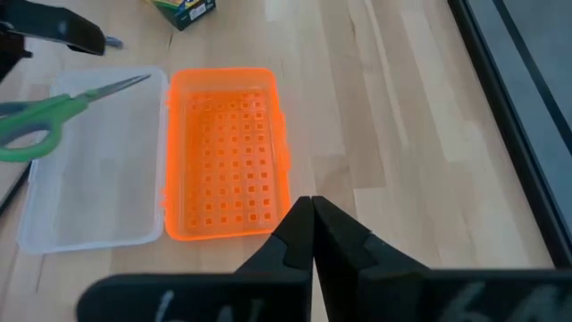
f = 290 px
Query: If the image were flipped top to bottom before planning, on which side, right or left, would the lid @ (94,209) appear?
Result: left
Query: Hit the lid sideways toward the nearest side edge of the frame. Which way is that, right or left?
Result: left
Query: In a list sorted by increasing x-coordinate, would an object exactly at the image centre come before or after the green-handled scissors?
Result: after
